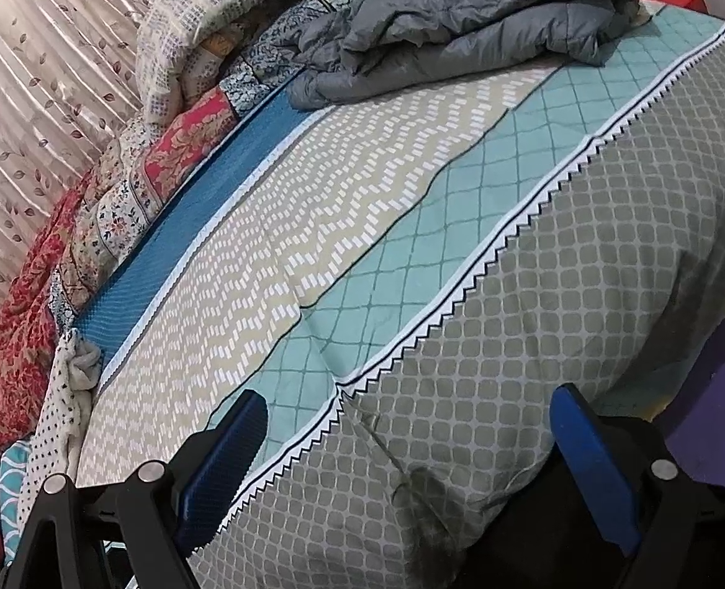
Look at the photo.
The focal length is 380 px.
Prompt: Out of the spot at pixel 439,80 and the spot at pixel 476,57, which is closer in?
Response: spot at pixel 476,57

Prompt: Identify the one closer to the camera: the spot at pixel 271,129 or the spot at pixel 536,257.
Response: spot at pixel 536,257

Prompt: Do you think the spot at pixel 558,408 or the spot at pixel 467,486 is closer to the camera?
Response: spot at pixel 558,408

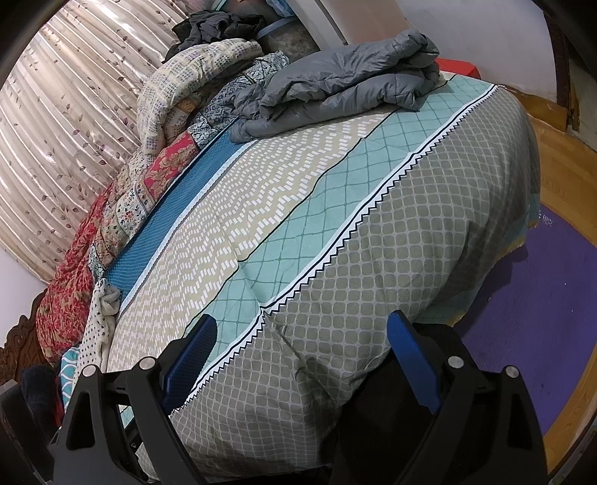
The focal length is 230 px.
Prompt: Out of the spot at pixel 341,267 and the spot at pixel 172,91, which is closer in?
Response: spot at pixel 341,267

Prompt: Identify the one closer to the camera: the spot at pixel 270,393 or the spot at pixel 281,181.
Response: spot at pixel 270,393

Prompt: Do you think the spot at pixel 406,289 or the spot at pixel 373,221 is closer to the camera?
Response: spot at pixel 406,289

